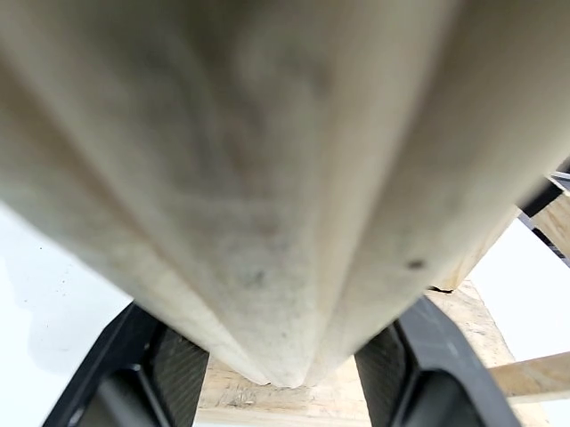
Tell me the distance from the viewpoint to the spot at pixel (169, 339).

0.062 metres.

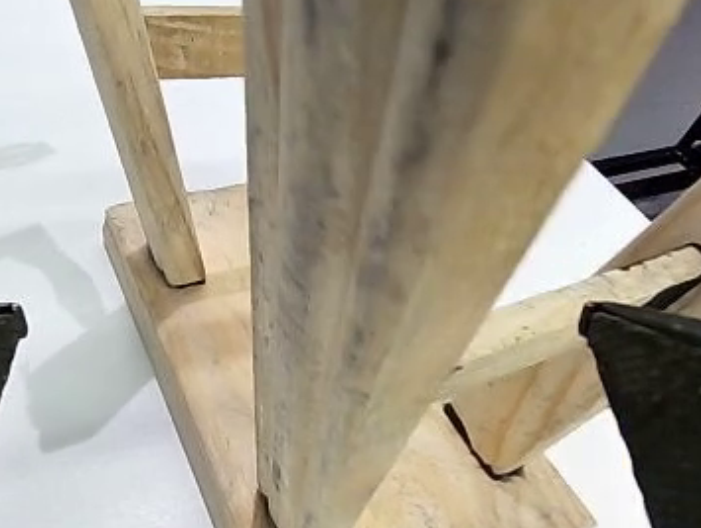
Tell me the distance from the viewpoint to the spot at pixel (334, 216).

0.079 metres.

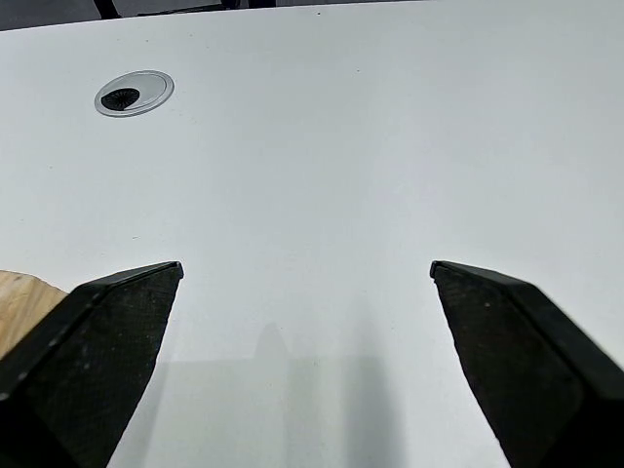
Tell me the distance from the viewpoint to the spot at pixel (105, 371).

0.064 metres.

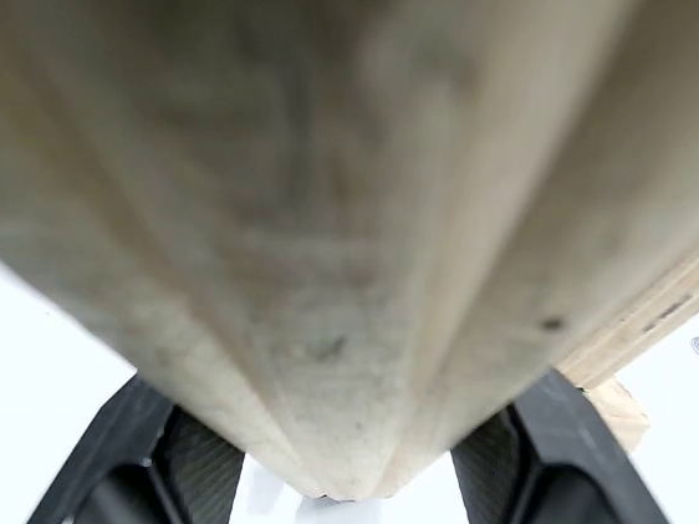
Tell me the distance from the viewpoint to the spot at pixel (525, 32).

0.030 metres.

